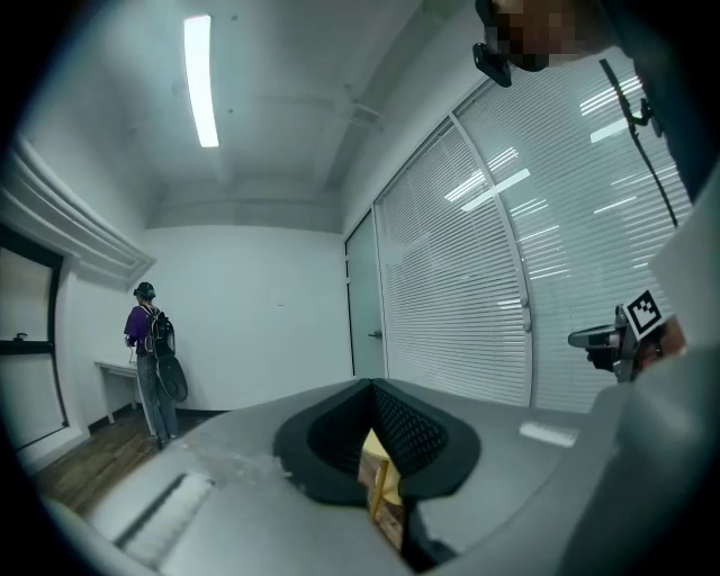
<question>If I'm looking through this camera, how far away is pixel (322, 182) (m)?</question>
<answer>The camera is 2.320 m from pixel (322, 182).</answer>
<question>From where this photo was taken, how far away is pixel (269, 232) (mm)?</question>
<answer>2055 mm or so.</answer>
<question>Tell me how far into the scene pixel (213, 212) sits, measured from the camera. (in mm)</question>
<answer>1800 mm from the camera.</answer>
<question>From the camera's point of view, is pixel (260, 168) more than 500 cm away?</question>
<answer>no</answer>
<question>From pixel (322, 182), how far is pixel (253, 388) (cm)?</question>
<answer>Best guess: 301.2 cm.</answer>
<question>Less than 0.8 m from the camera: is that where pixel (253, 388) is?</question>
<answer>no</answer>
